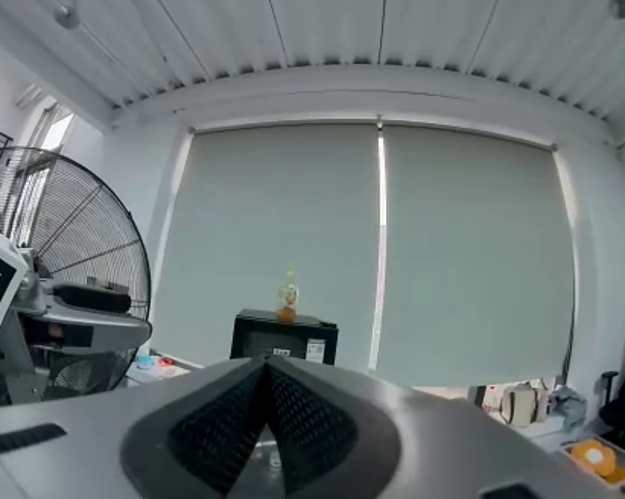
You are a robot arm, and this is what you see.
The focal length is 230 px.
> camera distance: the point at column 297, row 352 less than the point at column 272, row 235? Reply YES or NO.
YES
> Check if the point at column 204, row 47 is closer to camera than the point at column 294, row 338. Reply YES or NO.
NO
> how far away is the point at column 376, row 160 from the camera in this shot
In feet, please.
5.7
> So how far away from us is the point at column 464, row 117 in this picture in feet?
5.4
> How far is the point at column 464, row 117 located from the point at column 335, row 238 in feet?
4.9
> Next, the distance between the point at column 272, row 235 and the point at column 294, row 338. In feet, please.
3.3
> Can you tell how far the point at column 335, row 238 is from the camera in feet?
5.4
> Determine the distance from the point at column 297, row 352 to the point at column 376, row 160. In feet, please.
5.0
